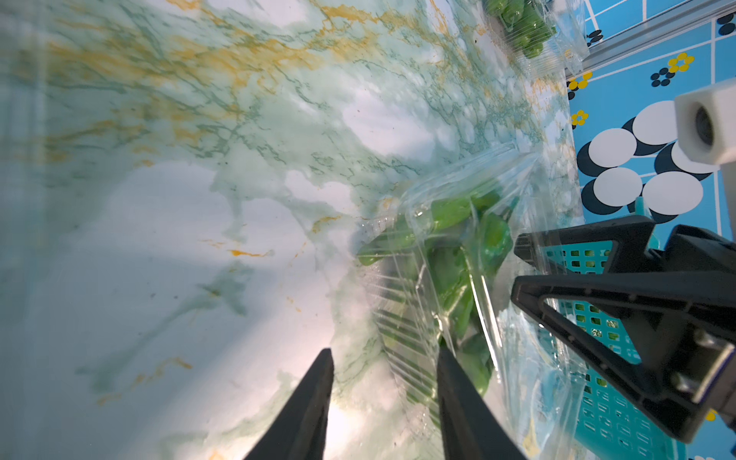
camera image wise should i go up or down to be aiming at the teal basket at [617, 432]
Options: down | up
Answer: down
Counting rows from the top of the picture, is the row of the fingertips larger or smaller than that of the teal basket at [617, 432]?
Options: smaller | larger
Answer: smaller
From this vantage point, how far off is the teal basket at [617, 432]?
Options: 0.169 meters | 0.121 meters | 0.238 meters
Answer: 0.238 meters
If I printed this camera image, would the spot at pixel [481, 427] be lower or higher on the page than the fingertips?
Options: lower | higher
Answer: lower
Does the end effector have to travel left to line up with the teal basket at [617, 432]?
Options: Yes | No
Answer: No
